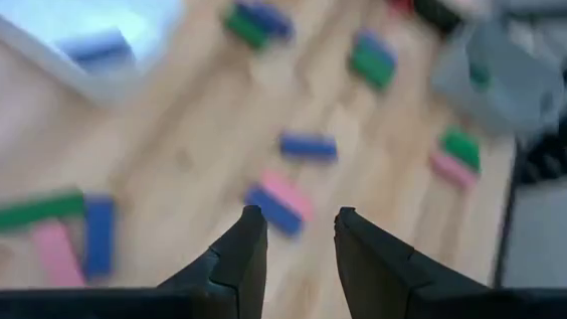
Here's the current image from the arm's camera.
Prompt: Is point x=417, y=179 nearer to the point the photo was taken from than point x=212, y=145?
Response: no

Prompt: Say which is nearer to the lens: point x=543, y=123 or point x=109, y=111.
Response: point x=109, y=111

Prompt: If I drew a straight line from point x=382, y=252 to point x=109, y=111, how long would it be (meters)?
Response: around 0.366 metres

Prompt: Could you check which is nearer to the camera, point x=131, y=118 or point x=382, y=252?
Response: point x=382, y=252

